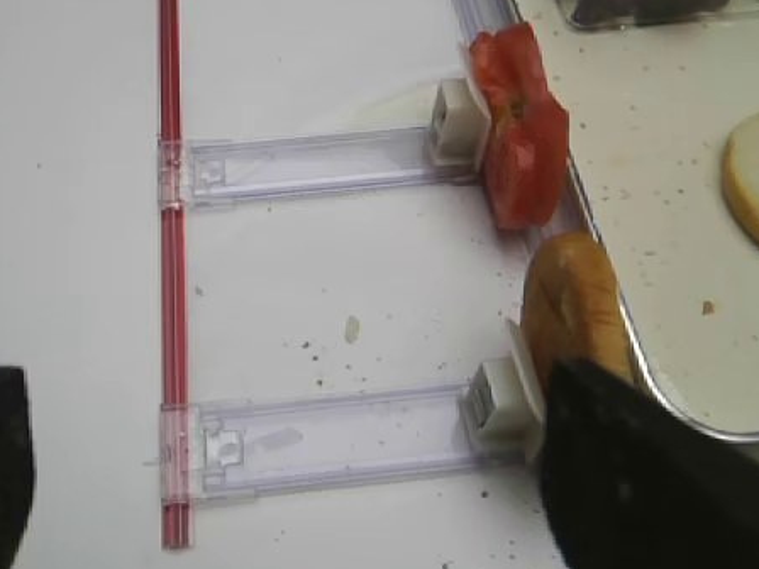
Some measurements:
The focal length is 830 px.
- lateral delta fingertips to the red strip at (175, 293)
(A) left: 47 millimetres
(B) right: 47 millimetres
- (A) left: 47 millimetres
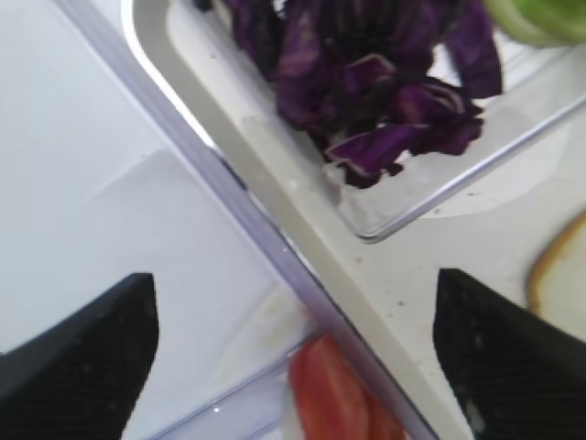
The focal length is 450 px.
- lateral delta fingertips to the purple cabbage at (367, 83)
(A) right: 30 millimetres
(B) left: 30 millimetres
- (A) right: 30 millimetres
